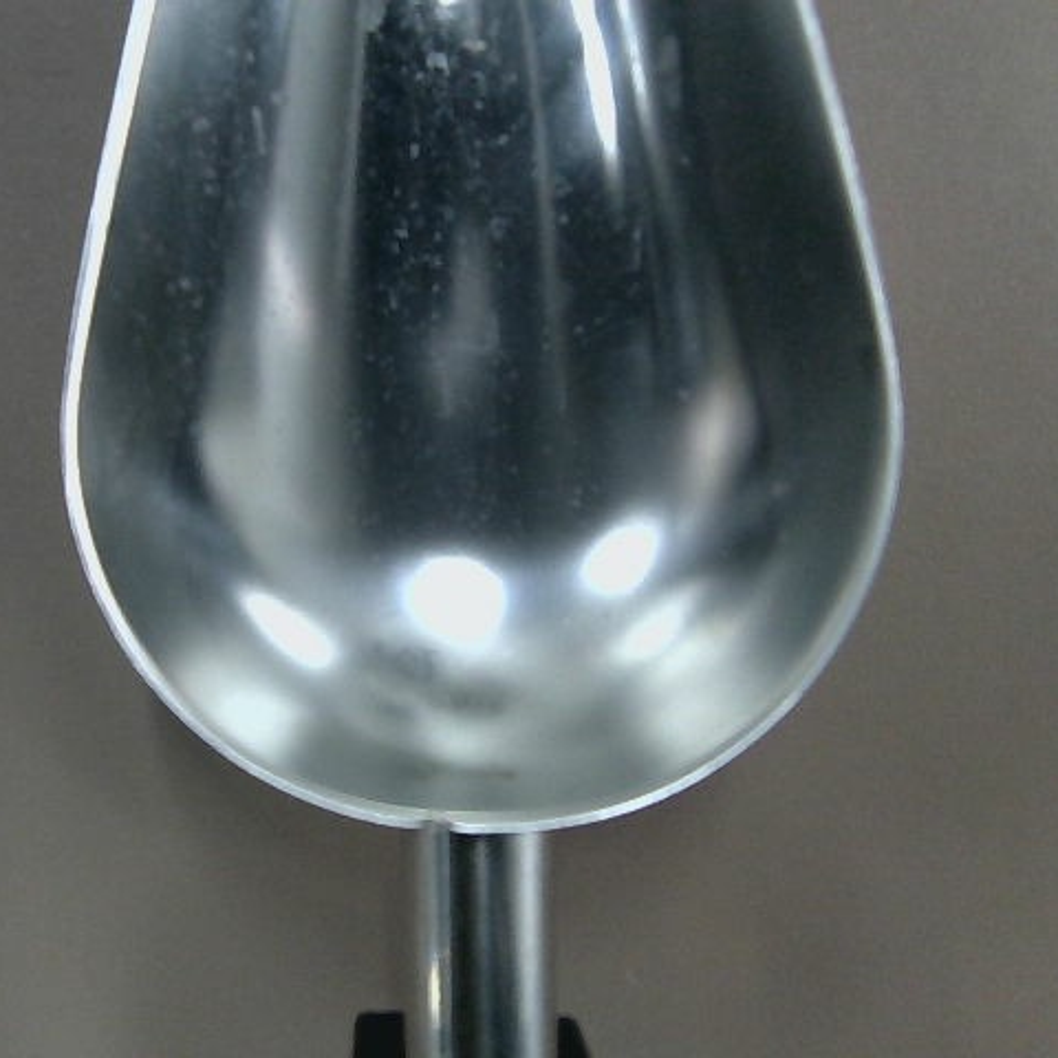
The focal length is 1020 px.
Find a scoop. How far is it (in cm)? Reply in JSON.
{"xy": [479, 428], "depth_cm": 15.6}
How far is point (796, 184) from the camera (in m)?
0.151
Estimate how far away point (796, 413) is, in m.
0.153
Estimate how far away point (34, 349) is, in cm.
16.5
